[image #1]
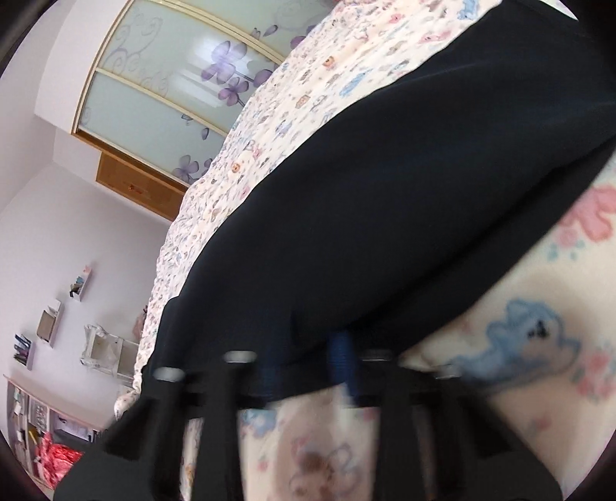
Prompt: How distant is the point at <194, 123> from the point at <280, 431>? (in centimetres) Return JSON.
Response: {"answer_cm": 237.1}

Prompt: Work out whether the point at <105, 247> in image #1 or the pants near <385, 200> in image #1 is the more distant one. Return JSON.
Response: {"answer": "point at <105, 247> in image #1"}

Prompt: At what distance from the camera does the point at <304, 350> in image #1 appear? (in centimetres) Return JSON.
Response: {"answer_cm": 10.9}

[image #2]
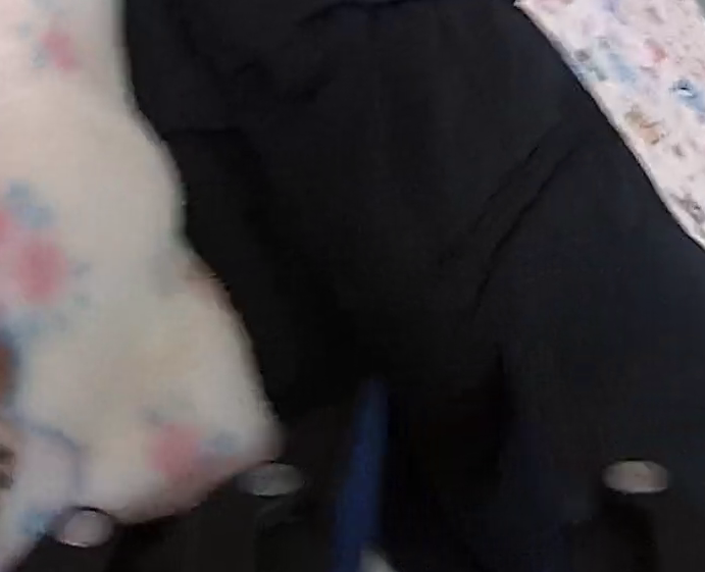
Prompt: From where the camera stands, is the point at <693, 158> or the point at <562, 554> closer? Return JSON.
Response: {"answer": "point at <562, 554>"}

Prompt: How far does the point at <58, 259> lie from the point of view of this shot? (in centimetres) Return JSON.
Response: {"answer_cm": 7.5}

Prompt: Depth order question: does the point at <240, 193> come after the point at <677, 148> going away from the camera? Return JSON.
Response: {"answer": false}

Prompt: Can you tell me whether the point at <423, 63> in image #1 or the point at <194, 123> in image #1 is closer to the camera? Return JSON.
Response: {"answer": "point at <423, 63> in image #1"}

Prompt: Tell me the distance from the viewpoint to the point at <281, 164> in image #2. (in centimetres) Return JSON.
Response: {"answer_cm": 12.4}

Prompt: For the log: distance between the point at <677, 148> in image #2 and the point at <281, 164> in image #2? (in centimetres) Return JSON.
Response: {"answer_cm": 38.7}

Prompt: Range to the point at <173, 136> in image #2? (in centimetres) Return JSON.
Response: {"answer_cm": 11.7}

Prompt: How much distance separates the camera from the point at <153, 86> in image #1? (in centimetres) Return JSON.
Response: {"answer_cm": 140.1}

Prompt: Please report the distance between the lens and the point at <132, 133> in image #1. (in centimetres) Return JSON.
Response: {"answer_cm": 167.0}

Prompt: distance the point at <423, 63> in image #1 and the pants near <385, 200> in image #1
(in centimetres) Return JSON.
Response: {"answer_cm": 13.9}

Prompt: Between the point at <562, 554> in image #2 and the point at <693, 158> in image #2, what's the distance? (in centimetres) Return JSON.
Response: {"answer_cm": 44.3}

